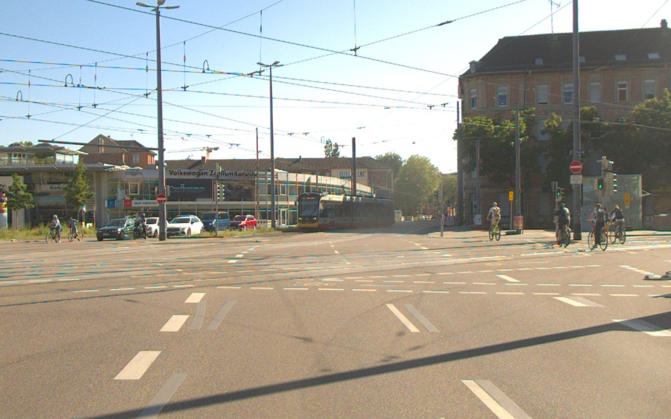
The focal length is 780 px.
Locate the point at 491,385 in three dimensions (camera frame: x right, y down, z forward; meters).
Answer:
(1.48, 1.59, 7.48)

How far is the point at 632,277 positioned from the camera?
1927 cm

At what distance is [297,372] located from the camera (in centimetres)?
798

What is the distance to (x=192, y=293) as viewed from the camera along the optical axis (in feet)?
48.4

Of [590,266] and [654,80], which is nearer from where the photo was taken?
[590,266]

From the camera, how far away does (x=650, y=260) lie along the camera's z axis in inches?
986

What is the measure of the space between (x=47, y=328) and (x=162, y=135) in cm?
3746

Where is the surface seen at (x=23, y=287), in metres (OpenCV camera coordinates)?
(-6.69, 1.59, 16.39)

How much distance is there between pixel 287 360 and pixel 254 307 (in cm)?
459

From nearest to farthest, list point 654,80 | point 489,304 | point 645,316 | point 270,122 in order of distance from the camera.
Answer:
point 645,316 → point 489,304 → point 270,122 → point 654,80

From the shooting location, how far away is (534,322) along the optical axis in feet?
38.5

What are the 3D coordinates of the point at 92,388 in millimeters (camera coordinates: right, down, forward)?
(-2234, 1575, 7057)

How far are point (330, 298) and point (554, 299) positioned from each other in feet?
13.7

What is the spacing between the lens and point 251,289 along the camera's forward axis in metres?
15.7

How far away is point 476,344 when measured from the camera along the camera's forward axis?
9.87 m

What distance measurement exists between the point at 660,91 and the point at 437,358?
7940 cm

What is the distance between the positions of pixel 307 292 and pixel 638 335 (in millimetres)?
6386

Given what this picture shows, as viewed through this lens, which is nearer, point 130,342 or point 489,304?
point 130,342

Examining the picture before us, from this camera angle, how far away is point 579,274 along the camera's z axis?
20.2 metres

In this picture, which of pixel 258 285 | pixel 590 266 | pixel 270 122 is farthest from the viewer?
pixel 270 122

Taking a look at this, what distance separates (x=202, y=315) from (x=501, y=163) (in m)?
64.5

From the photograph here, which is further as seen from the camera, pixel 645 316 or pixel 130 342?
pixel 645 316

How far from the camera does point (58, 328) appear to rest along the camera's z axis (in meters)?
10.5
